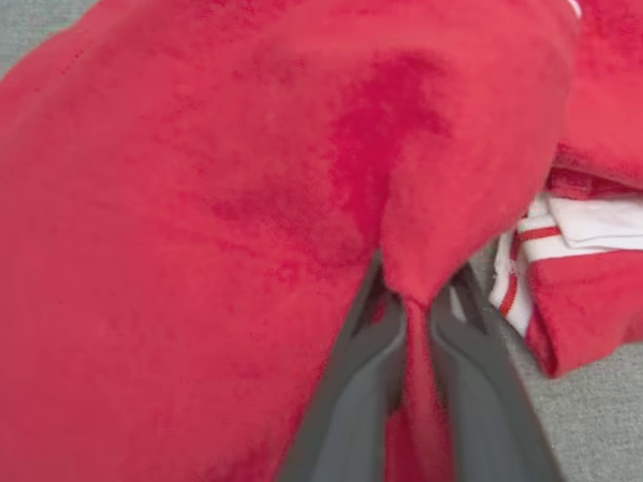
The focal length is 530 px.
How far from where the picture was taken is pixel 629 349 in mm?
166

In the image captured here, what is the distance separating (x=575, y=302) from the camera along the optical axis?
0.510 ft

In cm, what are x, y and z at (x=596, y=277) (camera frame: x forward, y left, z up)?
(15.7, -8.7, -1.2)

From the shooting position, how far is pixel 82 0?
219 mm

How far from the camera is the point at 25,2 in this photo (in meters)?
0.218

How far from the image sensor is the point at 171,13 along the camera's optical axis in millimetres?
125

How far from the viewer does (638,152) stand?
15.3 cm

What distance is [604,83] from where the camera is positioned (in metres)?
0.180

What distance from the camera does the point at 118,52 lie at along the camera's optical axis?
127 millimetres

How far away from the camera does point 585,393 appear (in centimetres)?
16.1

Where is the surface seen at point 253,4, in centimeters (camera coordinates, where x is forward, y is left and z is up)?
(12.3, 1.5, 5.5)
